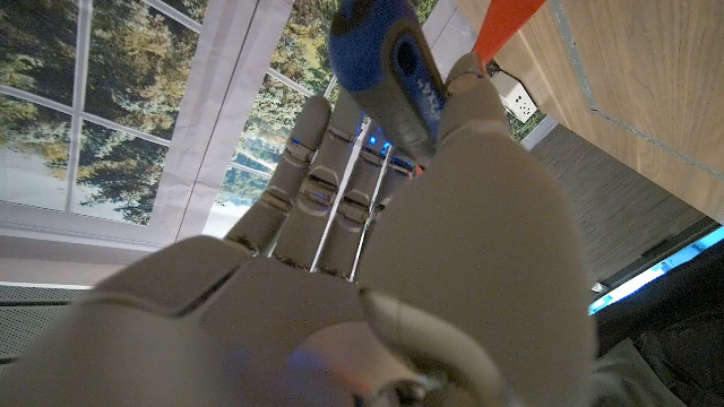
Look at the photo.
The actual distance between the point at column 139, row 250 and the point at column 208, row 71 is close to 0.430 m.
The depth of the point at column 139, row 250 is 0.580 m.
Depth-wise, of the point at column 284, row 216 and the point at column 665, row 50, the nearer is the point at column 284, row 216.
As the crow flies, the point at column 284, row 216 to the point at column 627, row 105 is 0.482 m.
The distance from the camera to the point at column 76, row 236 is 0.510 m.
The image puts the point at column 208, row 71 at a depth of 0.412 m.
